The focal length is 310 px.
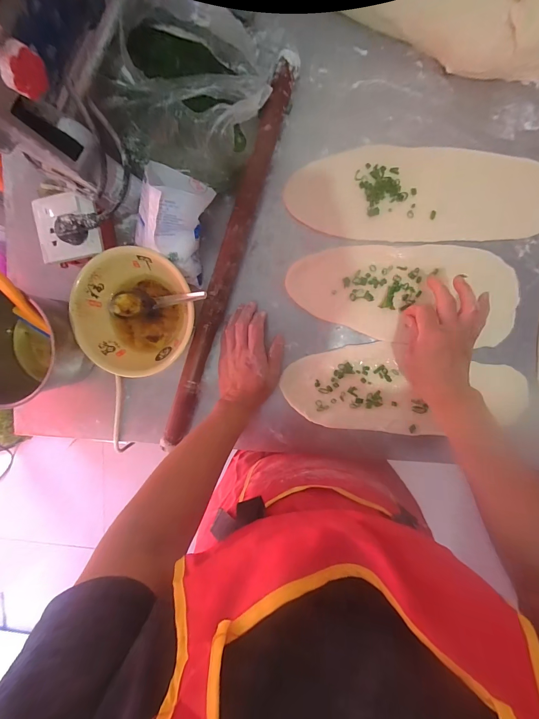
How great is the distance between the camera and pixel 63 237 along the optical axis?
0.40 meters

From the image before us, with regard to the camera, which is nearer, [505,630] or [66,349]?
[505,630]

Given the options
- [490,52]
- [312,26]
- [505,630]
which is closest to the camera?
[505,630]

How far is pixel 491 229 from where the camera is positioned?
0.42m

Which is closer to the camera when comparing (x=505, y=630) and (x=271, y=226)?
(x=505, y=630)

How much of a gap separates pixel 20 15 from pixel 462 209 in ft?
1.73

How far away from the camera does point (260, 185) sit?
432 millimetres

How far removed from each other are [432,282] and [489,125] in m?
0.23

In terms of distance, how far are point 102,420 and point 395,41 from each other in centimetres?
74.6

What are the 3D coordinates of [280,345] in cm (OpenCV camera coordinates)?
(1.5, -1.9, 44.4)

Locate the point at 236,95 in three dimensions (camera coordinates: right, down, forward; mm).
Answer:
(-38, -300, 352)

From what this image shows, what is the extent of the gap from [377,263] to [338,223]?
0.254ft

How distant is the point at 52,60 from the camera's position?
13.23 inches

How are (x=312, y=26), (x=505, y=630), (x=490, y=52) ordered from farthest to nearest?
1. (x=312, y=26)
2. (x=490, y=52)
3. (x=505, y=630)

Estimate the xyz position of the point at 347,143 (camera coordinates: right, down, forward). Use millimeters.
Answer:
(108, -301, 433)

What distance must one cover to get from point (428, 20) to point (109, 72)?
0.40 metres

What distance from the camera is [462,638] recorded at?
0.17 metres

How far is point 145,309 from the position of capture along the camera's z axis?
1.516 feet

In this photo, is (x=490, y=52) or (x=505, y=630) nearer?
(x=505, y=630)

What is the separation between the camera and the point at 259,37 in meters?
0.43

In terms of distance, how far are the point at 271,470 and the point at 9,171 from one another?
0.62 metres

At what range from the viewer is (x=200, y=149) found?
1.215 feet

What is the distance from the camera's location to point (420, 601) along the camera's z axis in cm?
18.6
